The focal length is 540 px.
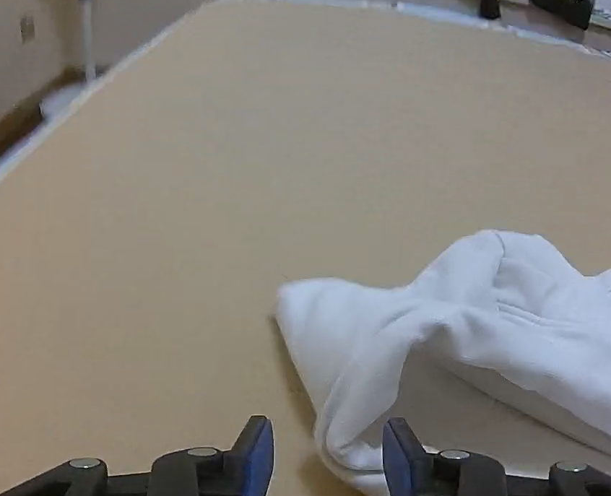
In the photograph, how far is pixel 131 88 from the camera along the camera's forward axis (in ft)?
2.349

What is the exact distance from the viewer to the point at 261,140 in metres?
0.588

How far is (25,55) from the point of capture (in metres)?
1.700

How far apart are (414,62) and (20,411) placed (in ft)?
2.772

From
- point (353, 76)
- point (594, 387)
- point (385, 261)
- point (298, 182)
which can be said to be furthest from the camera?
point (353, 76)

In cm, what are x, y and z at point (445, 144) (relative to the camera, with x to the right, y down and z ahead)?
(16.4, -12.4, 62.1)

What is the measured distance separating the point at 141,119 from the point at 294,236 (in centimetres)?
30.3

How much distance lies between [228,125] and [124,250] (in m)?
0.255

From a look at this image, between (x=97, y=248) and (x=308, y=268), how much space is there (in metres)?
0.167

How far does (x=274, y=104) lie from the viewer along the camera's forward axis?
680 mm

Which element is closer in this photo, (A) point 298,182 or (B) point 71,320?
(B) point 71,320

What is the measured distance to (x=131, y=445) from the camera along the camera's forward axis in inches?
10.51

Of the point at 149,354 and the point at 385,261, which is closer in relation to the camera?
the point at 149,354

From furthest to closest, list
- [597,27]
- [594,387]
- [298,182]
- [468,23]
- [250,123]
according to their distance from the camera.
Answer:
[597,27] → [468,23] → [250,123] → [298,182] → [594,387]

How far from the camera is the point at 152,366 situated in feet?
1.037

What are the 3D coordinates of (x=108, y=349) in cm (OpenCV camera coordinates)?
(-12.5, 6.2, 32.4)

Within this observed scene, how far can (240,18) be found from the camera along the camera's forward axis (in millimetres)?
1121

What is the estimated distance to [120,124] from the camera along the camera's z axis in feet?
2.006

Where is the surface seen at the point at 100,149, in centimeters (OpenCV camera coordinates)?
(-22.2, -11.1, 55.8)

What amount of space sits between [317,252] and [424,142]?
0.867 ft

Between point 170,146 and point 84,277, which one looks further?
point 170,146

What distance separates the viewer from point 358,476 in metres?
0.252

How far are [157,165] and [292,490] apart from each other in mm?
370
